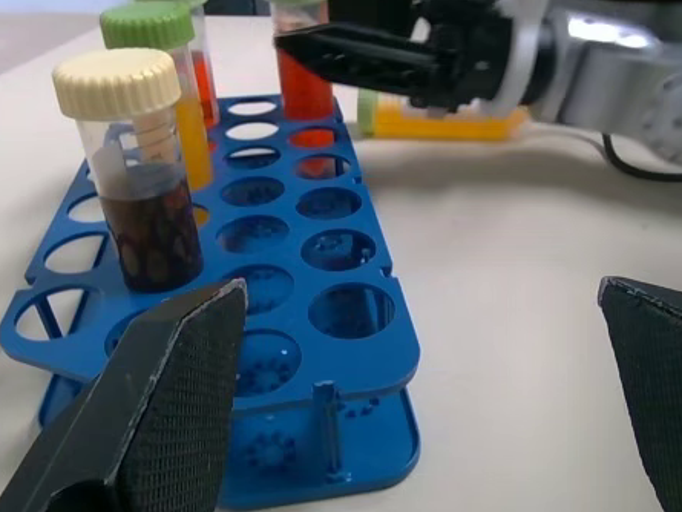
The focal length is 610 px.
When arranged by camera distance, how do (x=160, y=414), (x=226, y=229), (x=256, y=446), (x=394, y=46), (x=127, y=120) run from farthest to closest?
1. (x=394, y=46)
2. (x=226, y=229)
3. (x=256, y=446)
4. (x=127, y=120)
5. (x=160, y=414)

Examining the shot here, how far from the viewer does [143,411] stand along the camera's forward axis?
0.215 feet

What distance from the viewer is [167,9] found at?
0.235 m

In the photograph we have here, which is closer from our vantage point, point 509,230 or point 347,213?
point 347,213

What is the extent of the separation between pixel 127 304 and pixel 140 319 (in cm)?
12.8

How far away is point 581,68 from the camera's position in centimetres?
31.1

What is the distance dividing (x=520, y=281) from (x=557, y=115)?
11.0 centimetres

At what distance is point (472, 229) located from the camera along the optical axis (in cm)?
31.5

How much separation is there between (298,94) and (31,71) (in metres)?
0.387

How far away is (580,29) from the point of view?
308 mm

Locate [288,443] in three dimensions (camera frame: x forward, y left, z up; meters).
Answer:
(0.202, 0.017, -0.062)

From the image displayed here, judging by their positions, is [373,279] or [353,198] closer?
[373,279]

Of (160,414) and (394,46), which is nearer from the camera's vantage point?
(160,414)

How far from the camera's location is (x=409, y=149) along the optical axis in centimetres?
39.5

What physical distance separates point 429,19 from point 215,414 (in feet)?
0.873

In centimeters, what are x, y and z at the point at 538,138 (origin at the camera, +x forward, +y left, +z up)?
(40.4, -13.4, 8.0)

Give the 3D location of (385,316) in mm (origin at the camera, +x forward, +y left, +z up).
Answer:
(204, -15, -20)

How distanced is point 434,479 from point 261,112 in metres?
0.224

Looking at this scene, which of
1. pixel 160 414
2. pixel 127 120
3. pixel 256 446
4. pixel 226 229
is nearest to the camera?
pixel 160 414

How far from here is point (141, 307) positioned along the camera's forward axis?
202mm

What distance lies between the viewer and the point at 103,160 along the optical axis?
182mm

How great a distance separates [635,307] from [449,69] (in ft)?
0.775

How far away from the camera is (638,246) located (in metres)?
0.297
